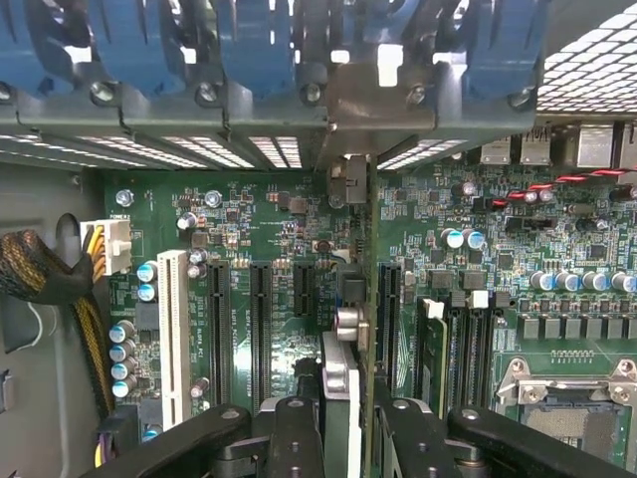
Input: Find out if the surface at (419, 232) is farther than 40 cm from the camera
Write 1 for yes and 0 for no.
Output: 0
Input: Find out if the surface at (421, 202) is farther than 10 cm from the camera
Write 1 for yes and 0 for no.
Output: 1
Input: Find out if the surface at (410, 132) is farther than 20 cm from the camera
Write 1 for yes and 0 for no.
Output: 0
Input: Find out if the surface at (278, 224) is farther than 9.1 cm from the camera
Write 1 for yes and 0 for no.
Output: 1
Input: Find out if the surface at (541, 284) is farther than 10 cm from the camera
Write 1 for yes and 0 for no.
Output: 1
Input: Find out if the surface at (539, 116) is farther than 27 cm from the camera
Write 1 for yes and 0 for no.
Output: 0
